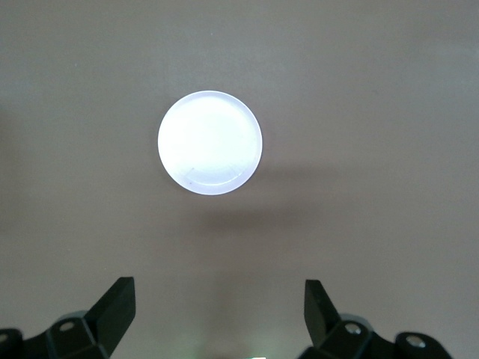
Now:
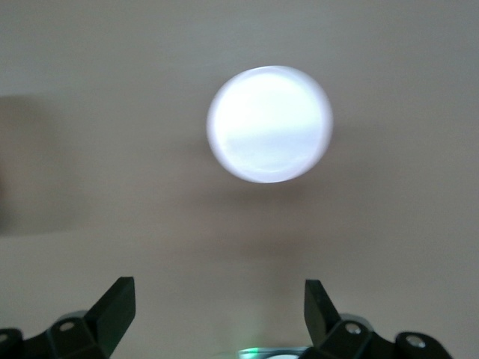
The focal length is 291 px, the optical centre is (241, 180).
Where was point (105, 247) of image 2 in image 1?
[49, 255]
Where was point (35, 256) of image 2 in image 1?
out of view
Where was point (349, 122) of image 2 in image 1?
[282, 144]
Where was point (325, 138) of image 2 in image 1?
[261, 157]
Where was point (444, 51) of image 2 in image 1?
[358, 89]
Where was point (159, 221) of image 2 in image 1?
[106, 229]
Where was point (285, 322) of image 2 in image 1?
[225, 333]
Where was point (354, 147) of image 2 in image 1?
[287, 166]
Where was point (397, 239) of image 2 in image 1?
[327, 252]
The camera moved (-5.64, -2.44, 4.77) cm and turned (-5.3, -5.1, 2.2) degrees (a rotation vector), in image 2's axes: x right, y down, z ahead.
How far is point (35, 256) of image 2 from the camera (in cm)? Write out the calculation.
Match in image 1: out of view, so can't triangulate
Depth: about 58.7 cm
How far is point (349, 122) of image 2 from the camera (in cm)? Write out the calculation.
Match in image 1: (282, 144)
Lens distortion: small
Corrected for the turn = (282, 144) rotated by (5.3, 5.1, -2.2) degrees = (308, 113)
Parallax in x = 308 - 349 = -41 px
Pixels from centre = 308 - 241 = 67 px
Depth = (focal length * move right - pixels from centre * move ahead) / parallax = (291 * (-5.64) - 67 * 4.77) / (-41) = (-1641.24 - 319.59) / (-41) = -1960.83 / (-41) = 47.8 cm
